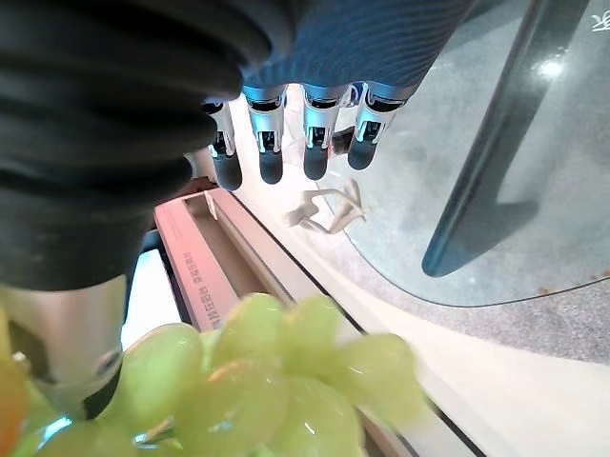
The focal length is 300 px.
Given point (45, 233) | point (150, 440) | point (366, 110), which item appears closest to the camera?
point (45, 233)

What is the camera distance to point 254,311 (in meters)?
0.103

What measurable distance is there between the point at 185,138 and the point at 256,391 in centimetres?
5.8

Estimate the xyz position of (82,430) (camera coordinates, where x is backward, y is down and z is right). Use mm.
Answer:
(-63, 38, -43)

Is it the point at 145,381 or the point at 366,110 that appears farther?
the point at 366,110

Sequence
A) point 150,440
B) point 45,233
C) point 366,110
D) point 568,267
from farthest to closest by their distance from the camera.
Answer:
1. point 568,267
2. point 366,110
3. point 150,440
4. point 45,233

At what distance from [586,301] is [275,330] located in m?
0.957

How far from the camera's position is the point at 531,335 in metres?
0.874

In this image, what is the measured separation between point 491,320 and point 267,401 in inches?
43.81

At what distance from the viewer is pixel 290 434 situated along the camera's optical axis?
7.0cm

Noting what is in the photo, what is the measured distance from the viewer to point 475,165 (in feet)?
1.591

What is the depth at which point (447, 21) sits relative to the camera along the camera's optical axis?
0.080 m

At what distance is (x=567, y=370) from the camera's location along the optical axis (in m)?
0.818

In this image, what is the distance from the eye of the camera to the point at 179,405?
0.232ft

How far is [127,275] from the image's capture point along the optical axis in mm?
63

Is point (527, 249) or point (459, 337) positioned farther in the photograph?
point (459, 337)

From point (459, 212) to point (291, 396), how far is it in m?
0.555

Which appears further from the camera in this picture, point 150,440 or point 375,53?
point 375,53

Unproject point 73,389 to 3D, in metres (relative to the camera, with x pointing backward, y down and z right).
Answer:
(-0.062, 0.029, -0.045)

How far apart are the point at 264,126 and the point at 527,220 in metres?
0.757

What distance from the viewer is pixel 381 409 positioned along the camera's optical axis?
0.285ft

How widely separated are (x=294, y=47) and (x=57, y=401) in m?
0.099

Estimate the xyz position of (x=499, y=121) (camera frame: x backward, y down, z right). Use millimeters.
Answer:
(-433, -178, 295)
